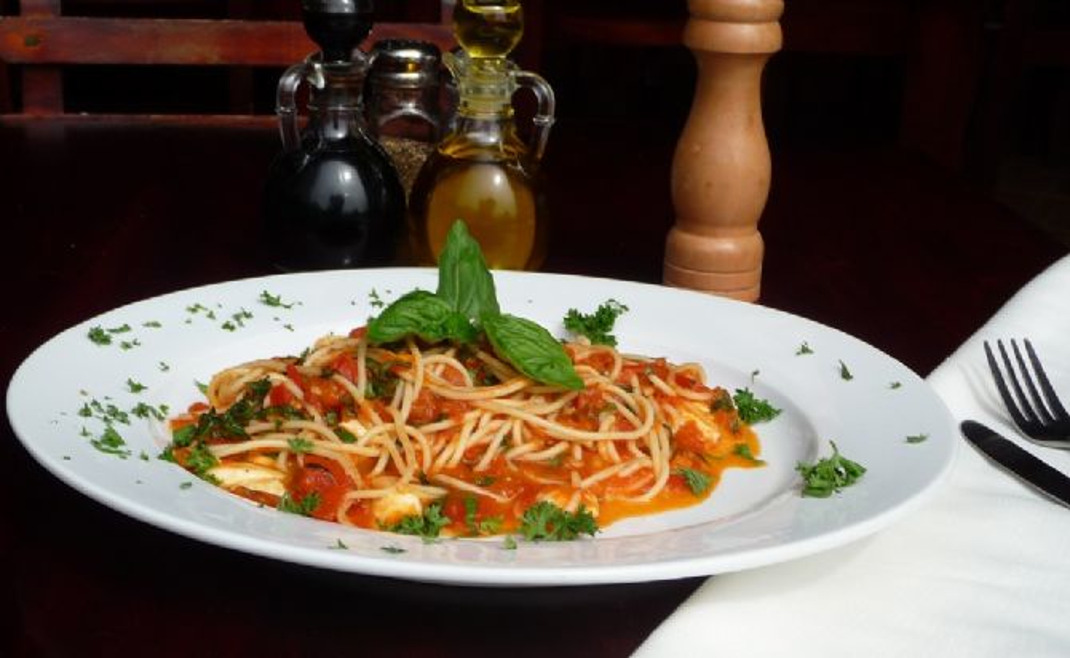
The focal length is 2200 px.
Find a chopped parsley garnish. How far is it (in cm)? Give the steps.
Location: (556, 523)
Opposite edges: (521, 523), (598, 526)
Size in the image = sqrt((598 - 521)**2 + (526 - 523)**2) = 77 px
Actual size ~ 2.6 cm
Depth = focal length * actual size / size in the image = 2200 * 2.6 / 77 = 74.3 cm
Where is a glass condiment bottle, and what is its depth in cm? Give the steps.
Location: (404, 101)
Opposite edges: (403, 39), (408, 190)
Size in the image = sqrt((408 - 403)**2 + (190 - 39)**2) = 151 px
Actual size ~ 7.3 cm
Depth = focal length * actual size / size in the image = 2200 * 7.3 / 151 = 106.4 cm
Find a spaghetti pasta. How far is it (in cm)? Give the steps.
Location: (465, 424)
Opposite edges: (173, 419), (752, 433)
Size in the image = sqrt((752 - 173)**2 + (433 - 419)**2) = 579 px
Actual size ~ 21.8 cm
Depth = focal length * actual size / size in the image = 2200 * 21.8 / 579 = 82.8 cm
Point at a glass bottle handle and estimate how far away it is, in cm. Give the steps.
Location: (540, 112)
Opposite edges: (534, 74), (542, 158)
Size in the image = sqrt((542 - 534)**2 + (158 - 74)**2) = 84 px
Actual size ~ 3.8 cm
Depth = focal length * actual size / size in the image = 2200 * 3.8 / 84 = 99.5 cm
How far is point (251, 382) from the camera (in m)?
0.847
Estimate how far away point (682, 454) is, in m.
0.827
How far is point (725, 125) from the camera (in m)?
0.979
